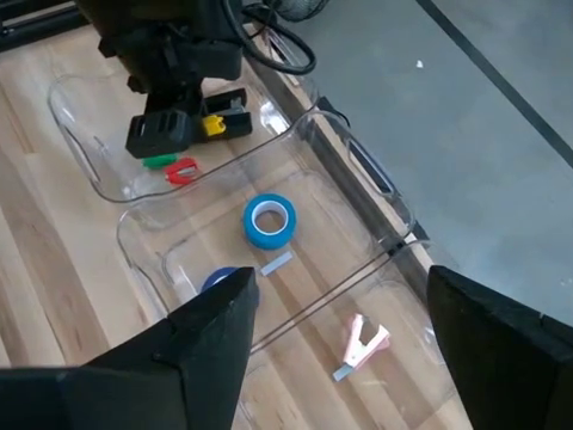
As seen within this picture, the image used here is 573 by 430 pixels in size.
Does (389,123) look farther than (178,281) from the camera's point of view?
Yes

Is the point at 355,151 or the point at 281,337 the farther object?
the point at 355,151

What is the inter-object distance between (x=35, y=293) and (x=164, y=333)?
44.9 cm

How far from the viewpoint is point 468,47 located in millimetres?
1814

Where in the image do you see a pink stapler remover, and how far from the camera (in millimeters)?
(359, 354), 415 millimeters

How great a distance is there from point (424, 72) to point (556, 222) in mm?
864

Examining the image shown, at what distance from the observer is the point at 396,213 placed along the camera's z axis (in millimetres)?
471

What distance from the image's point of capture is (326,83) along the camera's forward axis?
66.05 inches

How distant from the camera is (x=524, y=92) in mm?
1725

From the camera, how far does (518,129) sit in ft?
5.371

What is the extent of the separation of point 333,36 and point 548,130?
106.7 cm

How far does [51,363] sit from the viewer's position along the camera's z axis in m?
0.409

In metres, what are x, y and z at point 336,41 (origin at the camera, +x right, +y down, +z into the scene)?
(0.233, -0.808, 1.775)

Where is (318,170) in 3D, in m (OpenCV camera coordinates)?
(0.043, -0.059, 0.511)

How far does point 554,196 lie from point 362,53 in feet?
3.412

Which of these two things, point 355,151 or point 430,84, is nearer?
point 355,151

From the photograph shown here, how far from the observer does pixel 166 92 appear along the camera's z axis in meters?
0.373

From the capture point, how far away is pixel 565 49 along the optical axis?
1854mm
